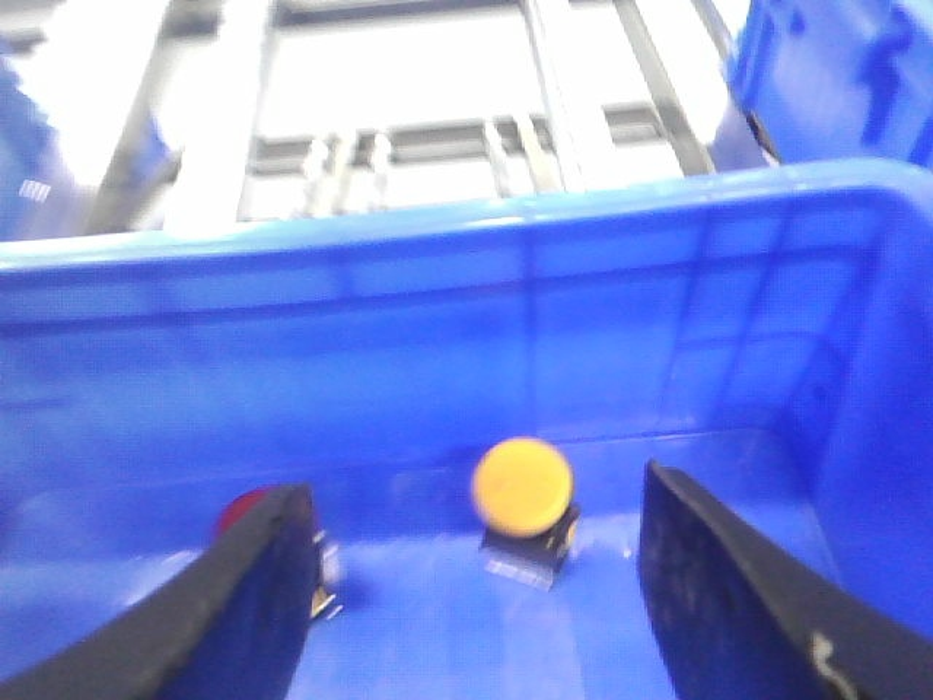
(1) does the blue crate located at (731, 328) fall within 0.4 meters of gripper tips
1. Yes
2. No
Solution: 1.
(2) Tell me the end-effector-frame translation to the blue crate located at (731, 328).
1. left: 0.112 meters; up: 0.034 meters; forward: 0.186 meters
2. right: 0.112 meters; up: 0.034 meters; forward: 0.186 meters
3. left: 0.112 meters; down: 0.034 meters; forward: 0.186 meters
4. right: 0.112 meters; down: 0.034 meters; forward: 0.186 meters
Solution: 4.
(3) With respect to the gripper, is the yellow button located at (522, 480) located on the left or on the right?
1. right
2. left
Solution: 1.
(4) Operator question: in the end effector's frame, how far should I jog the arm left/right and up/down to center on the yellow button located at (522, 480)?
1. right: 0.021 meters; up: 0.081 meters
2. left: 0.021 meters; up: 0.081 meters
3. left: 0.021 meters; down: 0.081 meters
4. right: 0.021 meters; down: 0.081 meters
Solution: 4.
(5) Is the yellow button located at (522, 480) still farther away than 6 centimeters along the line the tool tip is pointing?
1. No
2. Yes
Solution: 2.
